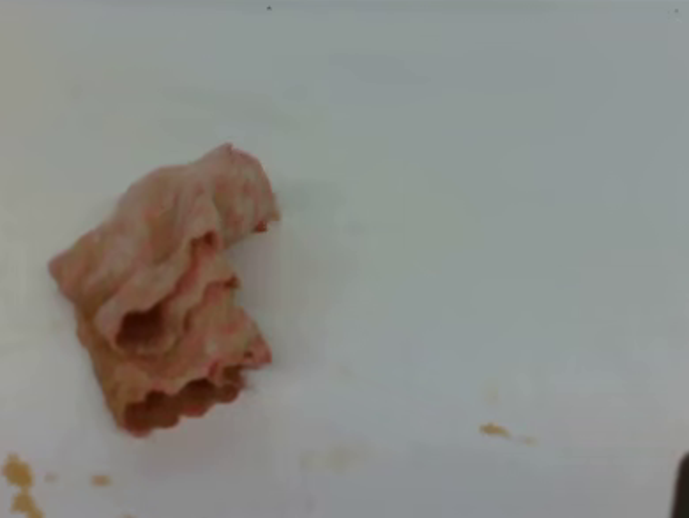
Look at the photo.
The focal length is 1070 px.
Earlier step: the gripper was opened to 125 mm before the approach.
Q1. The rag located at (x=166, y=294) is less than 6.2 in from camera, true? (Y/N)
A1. N

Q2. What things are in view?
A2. A crumpled cloth-like item, a pale surface with stains, and a dark edge at the lower right.

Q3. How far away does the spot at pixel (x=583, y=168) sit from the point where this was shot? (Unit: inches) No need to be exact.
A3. around 18 in

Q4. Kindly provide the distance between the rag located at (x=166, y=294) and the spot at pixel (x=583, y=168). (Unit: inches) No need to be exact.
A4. around 8 in

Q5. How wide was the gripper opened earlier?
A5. 125 mm

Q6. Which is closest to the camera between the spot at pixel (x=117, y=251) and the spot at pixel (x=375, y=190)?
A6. the spot at pixel (x=117, y=251)

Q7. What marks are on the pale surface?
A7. Small yellowish-brown spots.

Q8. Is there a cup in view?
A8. No, there is no cup in view.

